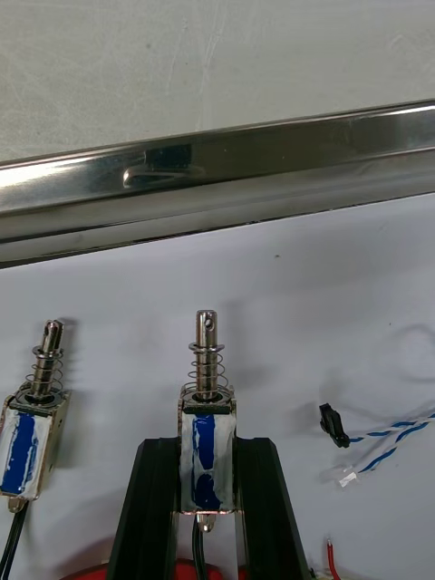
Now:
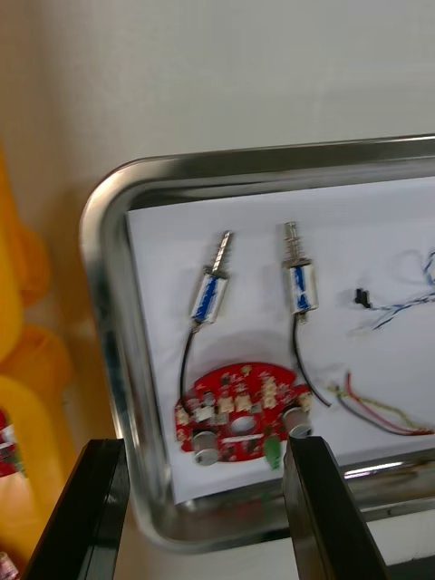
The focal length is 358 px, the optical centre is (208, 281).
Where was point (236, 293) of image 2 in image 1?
[97, 426]
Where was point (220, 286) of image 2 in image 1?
[42, 430]
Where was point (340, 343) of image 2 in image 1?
[305, 494]
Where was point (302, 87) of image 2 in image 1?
[171, 51]
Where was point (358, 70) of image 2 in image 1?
[274, 14]
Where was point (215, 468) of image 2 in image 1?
out of view
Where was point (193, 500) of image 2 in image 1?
out of view
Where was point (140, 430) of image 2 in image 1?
out of view
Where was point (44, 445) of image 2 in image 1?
out of view
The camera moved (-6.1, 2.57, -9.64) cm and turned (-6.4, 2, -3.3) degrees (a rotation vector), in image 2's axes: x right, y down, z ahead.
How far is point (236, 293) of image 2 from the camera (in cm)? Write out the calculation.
In image 1: (97, 426)
Lens distortion: small
Without the rotation = (97, 426) rotated by (6.4, -2, 3.3) degrees = (81, 376)
Parallax in x = 81 − 236 = -155 px
Pixels from centre = 81 − 208 = -127 px
Depth = (focal length × move right − pixels from centre × move ahead) ÷ parallax = (358 × (-6.1) − (-127) × (-9.64)) ÷ (-155) = (-2183.8 − 1224.28) ÷ (-155) = -3408.08 ÷ (-155) = 22.0 cm
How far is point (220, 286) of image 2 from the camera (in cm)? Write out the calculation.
In image 1: (42, 430)
Lens distortion: small
Without the rotation = (42, 430) rotated by (6.4, -2, 3.3) degrees = (26, 377)
Parallax in x = 26 − 220 = -194 px
Pixels from centre = 26 − 208 = -182 px
Depth = (focal length × move right − pixels from centre × move ahead) ÷ parallax = (358 × (-6.1) − (-182) × (-9.64)) ÷ (-194) = (-2183.8 − 1754.48) ÷ (-194) = -3938.28 ÷ (-194) = 20.3 cm
